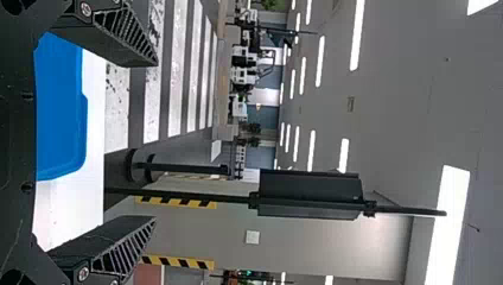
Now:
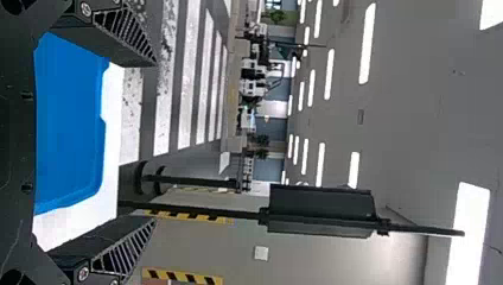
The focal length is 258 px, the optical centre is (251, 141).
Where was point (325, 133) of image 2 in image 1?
[316, 121]
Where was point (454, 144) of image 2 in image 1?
[439, 128]
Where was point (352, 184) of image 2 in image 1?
[342, 169]
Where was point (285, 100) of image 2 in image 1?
[276, 88]
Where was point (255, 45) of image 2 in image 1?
[246, 32]
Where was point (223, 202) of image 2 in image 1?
[215, 188]
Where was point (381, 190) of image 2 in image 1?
[370, 177]
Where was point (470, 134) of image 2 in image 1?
[454, 119]
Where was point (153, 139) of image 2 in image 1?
[143, 127]
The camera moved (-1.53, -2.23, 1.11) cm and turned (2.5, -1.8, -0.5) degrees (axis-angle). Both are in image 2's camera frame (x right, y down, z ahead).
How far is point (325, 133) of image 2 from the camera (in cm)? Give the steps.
Same point in image 1: (316, 121)
Lens distortion: small
With the camera's turn undone = (316, 121) rotated by (-2.5, 1.8, 0.5) degrees = (325, 133)
Shift in x = 325 - 325 = 0 px, too small to triangulate
Depth ≈ 666.2 cm
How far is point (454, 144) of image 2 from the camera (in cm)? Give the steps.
Same point in image 1: (439, 128)
Lens distortion: small
With the camera's turn undone = (439, 128) rotated by (-2.5, 1.8, 0.5) degrees = (452, 141)
Shift in y = 141 - 144 = -3 px, too small to triangulate
Depth ≈ 216.5 cm
